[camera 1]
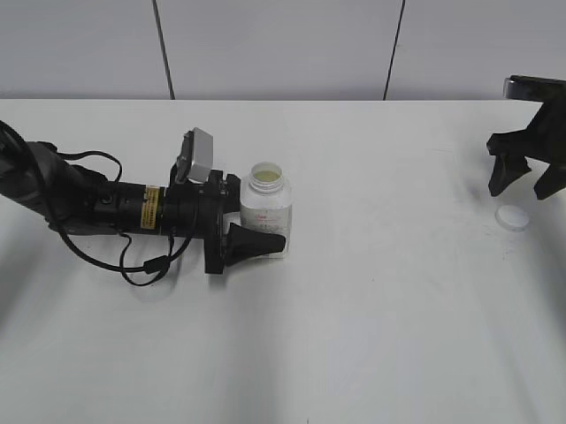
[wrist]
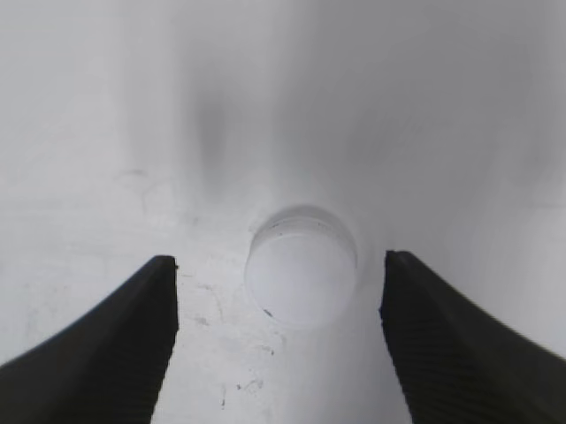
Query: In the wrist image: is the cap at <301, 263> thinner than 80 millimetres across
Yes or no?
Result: yes
